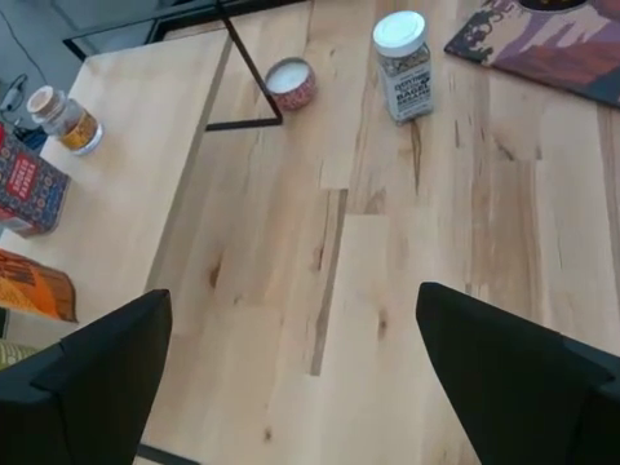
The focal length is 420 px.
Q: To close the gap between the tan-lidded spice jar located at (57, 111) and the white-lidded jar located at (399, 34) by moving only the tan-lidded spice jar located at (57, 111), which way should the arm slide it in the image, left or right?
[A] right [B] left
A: A
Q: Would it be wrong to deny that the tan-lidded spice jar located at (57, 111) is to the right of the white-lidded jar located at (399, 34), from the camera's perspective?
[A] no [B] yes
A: A
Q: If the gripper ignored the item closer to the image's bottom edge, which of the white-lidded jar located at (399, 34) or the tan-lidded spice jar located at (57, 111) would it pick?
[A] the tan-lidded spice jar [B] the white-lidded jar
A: B
